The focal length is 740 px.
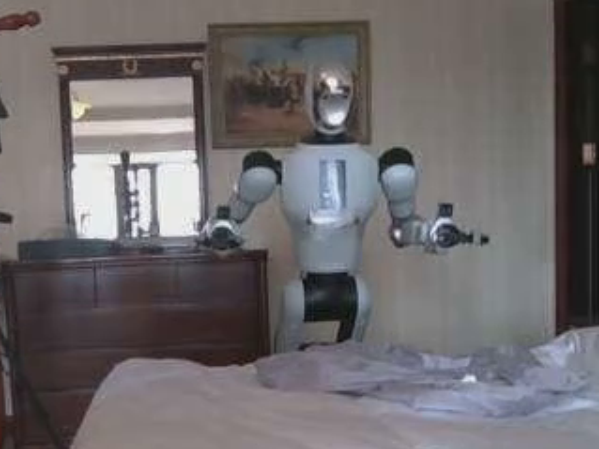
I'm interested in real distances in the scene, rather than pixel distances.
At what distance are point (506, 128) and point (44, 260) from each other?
2410 millimetres

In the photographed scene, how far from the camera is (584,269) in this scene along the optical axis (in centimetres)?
389.2

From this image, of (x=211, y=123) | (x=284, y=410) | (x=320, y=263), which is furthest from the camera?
(x=211, y=123)

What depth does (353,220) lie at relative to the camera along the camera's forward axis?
2.21 meters

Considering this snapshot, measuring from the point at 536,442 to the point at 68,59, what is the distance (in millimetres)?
3084

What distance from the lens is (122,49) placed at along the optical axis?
11.790 ft

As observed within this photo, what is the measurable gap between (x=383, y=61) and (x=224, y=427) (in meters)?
3.01

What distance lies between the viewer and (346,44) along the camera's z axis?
385.1cm

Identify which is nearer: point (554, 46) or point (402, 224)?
point (402, 224)

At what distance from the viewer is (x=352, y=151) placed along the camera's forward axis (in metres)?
2.22

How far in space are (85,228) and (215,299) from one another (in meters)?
0.78

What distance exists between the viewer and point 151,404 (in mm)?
1321

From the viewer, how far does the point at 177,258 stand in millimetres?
3237

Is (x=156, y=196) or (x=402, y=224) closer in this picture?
(x=402, y=224)

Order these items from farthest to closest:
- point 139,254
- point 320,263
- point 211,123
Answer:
point 211,123 > point 139,254 > point 320,263

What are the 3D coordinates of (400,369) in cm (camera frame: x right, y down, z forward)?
(19.6, 28.6, 145.9)

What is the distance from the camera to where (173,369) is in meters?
1.69

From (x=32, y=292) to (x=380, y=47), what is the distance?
2.10 metres

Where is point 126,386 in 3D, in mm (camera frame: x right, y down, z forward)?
(-358, 335, 1483)

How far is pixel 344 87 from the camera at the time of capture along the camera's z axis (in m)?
2.17

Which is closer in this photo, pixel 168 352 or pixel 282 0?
pixel 168 352

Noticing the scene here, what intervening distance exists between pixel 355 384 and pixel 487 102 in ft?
9.37

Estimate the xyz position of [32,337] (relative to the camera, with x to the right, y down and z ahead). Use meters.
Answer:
(-1.161, 0.488, 3.087)
